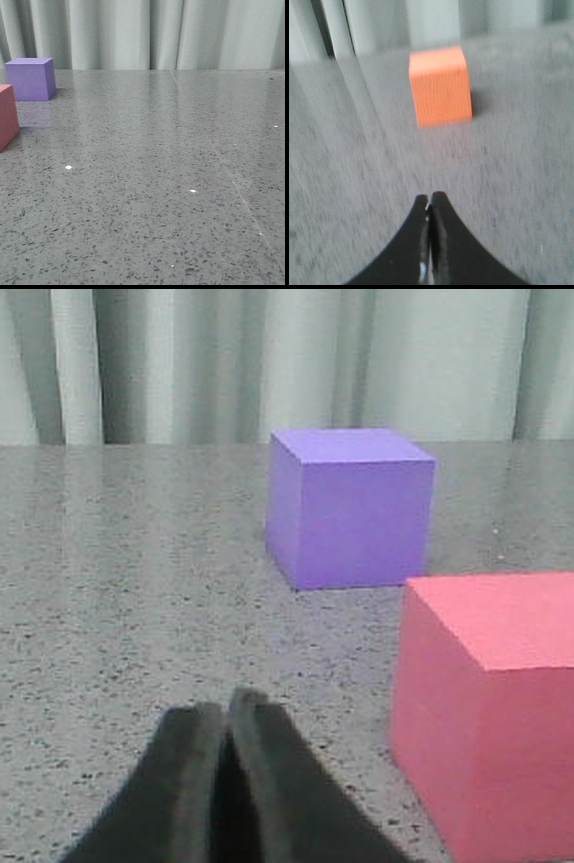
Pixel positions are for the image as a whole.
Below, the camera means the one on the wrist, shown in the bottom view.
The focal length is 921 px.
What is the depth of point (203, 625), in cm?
37.7
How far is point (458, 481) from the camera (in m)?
0.581
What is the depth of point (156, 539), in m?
0.471
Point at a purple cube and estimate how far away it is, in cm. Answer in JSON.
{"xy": [350, 506], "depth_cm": 40.2}
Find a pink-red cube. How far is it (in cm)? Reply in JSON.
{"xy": [546, 711], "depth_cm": 22.9}
